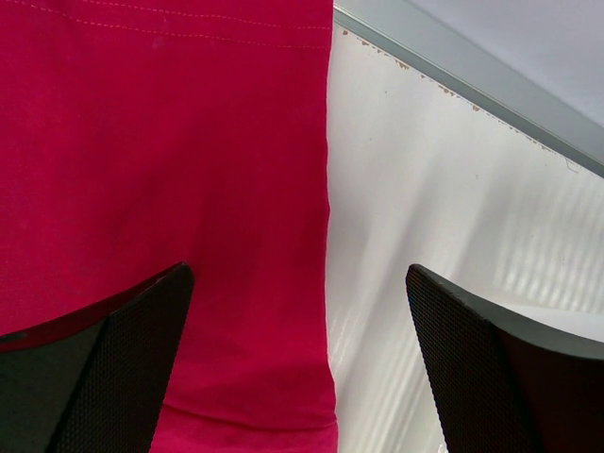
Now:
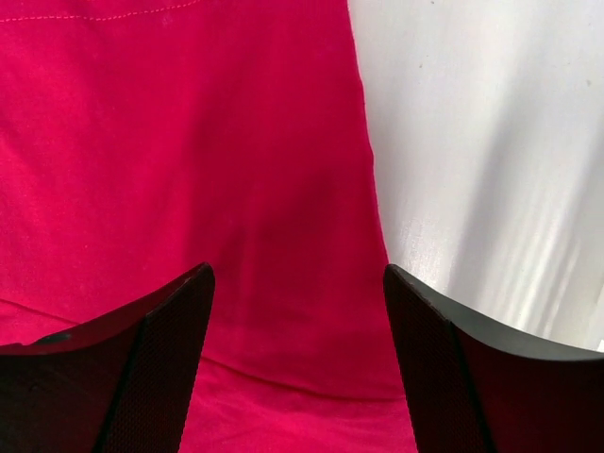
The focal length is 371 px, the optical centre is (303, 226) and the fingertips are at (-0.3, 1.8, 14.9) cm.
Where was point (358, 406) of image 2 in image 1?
[288, 436]
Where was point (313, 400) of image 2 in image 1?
[247, 433]
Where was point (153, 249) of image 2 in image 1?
[93, 272]
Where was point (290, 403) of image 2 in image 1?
[222, 437]
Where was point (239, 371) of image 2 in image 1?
[169, 405]
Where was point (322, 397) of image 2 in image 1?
[255, 430]
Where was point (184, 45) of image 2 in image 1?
[171, 73]
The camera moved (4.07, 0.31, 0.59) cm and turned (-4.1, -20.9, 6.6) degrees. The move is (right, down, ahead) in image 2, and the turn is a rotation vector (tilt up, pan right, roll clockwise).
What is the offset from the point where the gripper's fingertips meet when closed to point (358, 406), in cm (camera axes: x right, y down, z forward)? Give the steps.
Same point in image 1: (288, 436)
Lens distortion: small
Without the rotation = (288, 436) rotated by (4.1, 20.9, -6.6) degrees = (450, 407)
Shift in x = 450 - 358 = 92 px
Pixels from centre = 450 - 303 = 147 px
Depth = (focal length * move right - pixels from centre * move ahead) / shift = (371 * 4.07 - 147 * 0.59) / 92 = (1509.97 - 86.73) / 92 = 1423.24 / 92 = 15.5 cm
Right of the camera = (x - centre x) * depth / focal length = (358 - 303) * 15.5 / 371 = 2.3 cm
Down from the camera = (y - centre y) * depth / focal length = (406 - 226) * 15.5 / 371 = 7.5 cm
Offset = (right, down, depth) - fingertips = (2.3, 7.5, 15.5) - (-0.3, 1.8, 14.9) = (2.6, 5.7, 0.6) cm
Between the fingers? no
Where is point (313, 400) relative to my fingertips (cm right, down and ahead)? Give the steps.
Same point in image 1: (247, 433)
Lens distortion: small
Without the rotation = (247, 433) rotated by (4.1, 20.9, -6.6) degrees = (406, 401)
Shift in x = 406 - 313 = 93 px
Pixels from centre = 406 - 303 = 103 px
Depth = (focal length * move right - pixels from centre * move ahead) / shift = (371 * 4.07 - 103 * 0.59) / 93 = (1509.97 - 60.77) / 93 = 1449.2 / 93 = 15.6 cm
Right of the camera = (x - centre x) * depth / focal length = (313 - 303) * 15.6 / 371 = 0.4 cm
Down from the camera = (y - centre y) * depth / focal length = (400 - 226) * 15.6 / 371 = 7.3 cm
Offset = (right, down, depth) - fingertips = (0.4, 7.3, 15.6) - (-0.3, 1.8, 14.9) = (0.7, 5.5, 0.7) cm
Between the fingers? no
